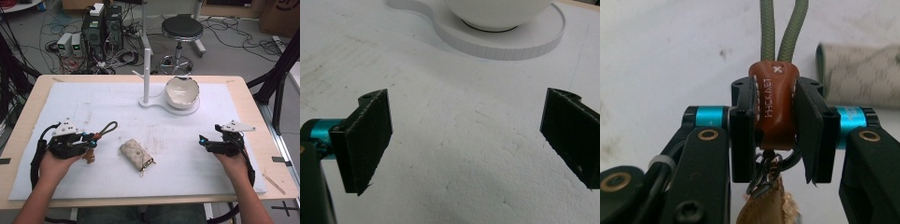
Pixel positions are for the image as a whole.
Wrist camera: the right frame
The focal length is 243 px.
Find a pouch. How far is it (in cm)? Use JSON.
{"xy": [888, 76], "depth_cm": 18.9}
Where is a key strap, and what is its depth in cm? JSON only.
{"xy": [774, 105], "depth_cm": 10.3}
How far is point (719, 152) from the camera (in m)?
0.068
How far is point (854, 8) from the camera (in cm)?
29.1
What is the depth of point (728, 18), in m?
0.268
